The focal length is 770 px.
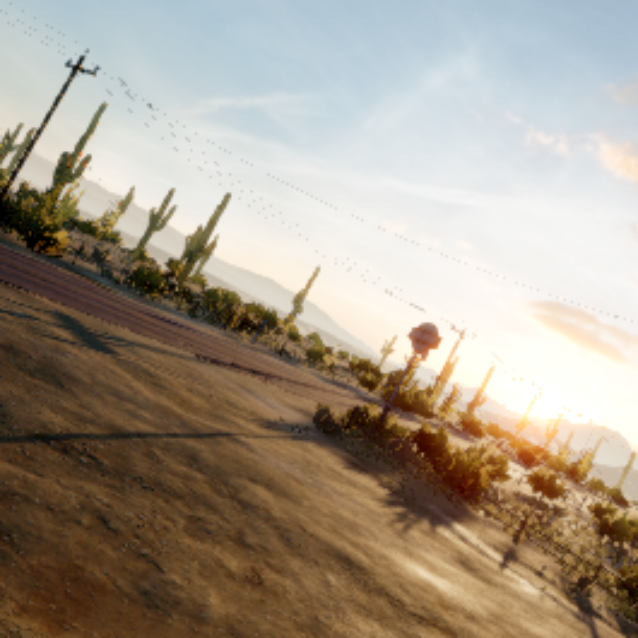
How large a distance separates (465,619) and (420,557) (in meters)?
2.45

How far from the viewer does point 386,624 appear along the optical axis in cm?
1026

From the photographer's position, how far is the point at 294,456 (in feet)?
57.7

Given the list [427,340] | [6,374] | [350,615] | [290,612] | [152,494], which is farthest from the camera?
[427,340]

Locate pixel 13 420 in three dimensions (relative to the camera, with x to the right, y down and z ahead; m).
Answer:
(-4.07, 1.37, 10.80)

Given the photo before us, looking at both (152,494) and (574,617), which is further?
(574,617)

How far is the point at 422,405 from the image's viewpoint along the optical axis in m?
58.9

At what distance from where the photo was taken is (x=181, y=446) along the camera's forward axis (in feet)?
44.6

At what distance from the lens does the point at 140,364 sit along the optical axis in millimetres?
19046

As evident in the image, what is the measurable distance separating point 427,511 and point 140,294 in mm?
21942

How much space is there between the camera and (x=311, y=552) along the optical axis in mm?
11484

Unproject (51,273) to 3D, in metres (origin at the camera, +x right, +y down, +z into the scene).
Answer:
(-9.18, -1.59, 27.74)

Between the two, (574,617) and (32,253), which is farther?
(32,253)

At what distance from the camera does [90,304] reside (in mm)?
24316

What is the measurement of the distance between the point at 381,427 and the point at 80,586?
19559 mm

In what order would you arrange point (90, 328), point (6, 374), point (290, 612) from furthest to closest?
1. point (90, 328)
2. point (6, 374)
3. point (290, 612)

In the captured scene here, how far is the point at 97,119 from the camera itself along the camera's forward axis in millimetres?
53046

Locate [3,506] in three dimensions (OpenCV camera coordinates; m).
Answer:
(-3.14, 1.90, 8.12)

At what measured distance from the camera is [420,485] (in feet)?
78.9

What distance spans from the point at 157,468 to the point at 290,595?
3.32 metres

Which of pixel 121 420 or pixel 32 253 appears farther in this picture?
pixel 32 253

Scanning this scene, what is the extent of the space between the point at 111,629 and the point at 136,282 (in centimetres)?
3327

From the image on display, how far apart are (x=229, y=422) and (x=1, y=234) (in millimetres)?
18877
